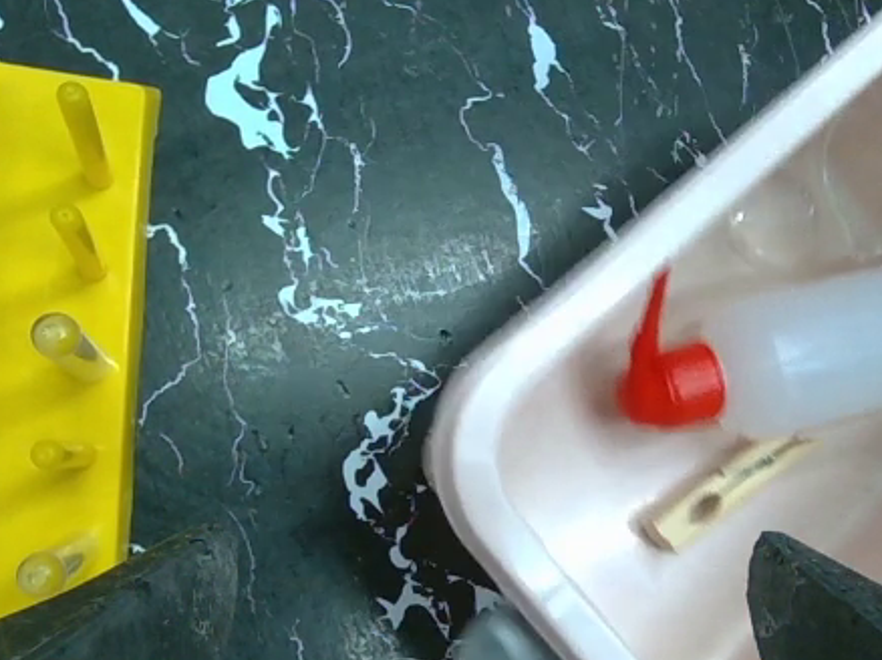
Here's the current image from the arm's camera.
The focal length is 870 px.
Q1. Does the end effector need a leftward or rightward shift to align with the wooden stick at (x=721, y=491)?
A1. right

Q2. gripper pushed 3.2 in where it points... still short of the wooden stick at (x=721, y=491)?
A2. yes

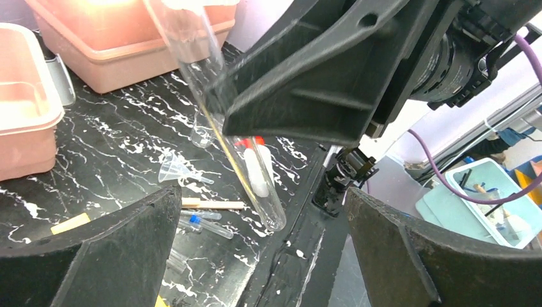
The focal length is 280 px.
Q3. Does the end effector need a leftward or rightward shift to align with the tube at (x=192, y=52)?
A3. left

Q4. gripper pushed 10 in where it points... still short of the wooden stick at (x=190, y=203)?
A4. no

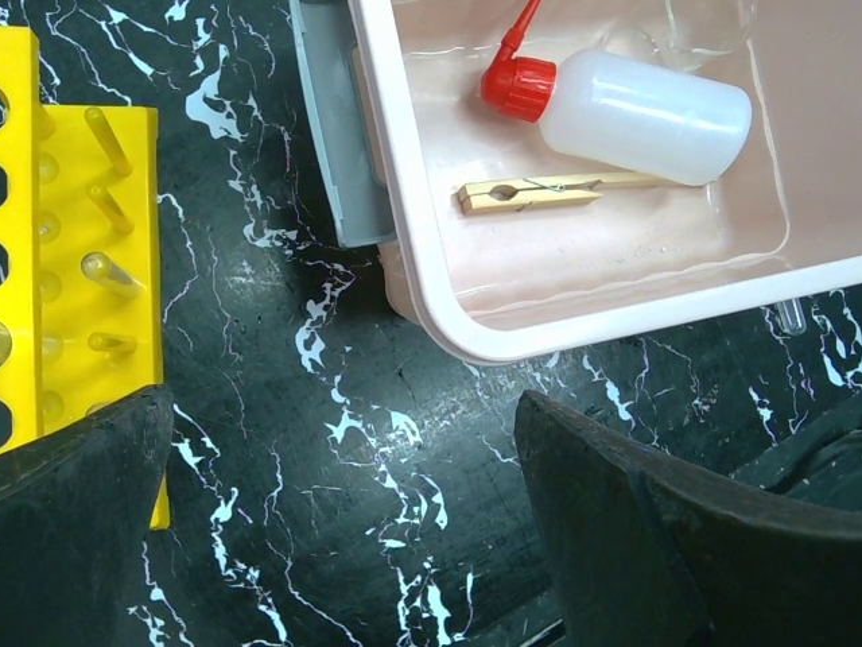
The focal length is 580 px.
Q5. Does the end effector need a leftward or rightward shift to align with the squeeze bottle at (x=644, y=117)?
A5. right

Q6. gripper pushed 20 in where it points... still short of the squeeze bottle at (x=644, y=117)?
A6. no

